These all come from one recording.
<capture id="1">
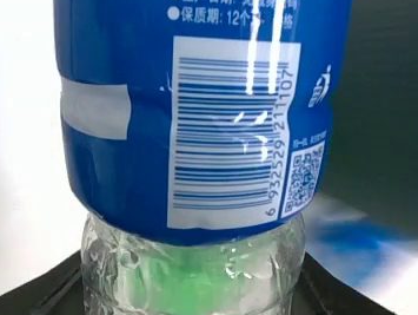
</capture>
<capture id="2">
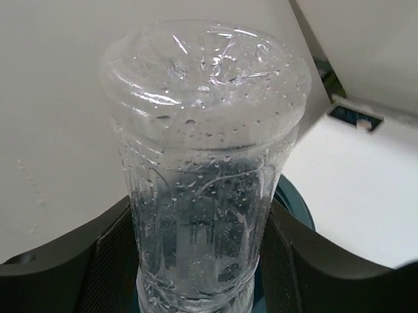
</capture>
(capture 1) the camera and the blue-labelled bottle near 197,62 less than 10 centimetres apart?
yes
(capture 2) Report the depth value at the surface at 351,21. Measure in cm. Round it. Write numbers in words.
forty-nine centimetres
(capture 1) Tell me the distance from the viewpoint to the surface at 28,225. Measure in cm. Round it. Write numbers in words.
twenty-eight centimetres
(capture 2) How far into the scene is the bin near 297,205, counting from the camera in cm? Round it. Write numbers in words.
twenty-six centimetres
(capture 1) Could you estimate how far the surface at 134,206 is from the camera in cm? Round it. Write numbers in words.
nine centimetres
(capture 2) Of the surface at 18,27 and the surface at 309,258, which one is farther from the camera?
the surface at 18,27
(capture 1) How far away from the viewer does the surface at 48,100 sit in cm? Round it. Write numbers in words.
twenty-seven centimetres
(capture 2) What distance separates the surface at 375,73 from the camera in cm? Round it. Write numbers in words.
fifty-four centimetres
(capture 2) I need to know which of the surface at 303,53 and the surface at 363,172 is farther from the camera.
the surface at 303,53
